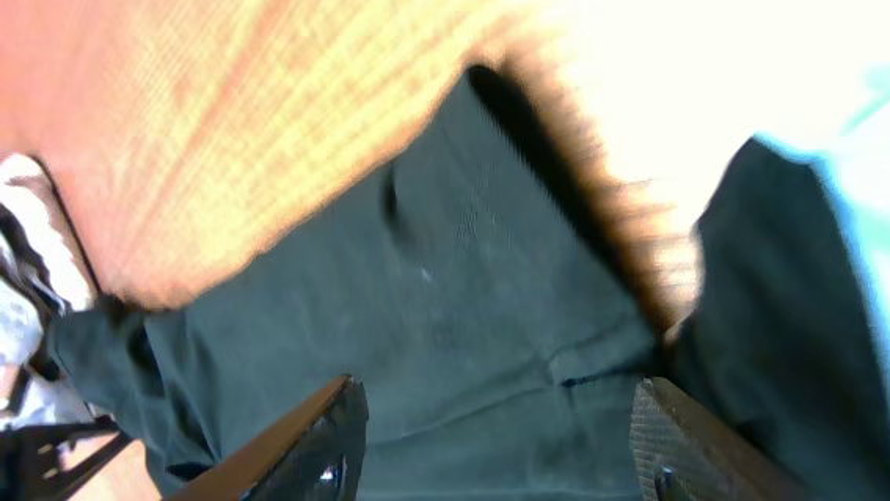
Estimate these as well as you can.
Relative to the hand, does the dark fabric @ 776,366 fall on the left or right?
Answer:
Easy: right.
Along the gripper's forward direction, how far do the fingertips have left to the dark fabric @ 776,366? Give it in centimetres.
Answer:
It's 2.6 centimetres.
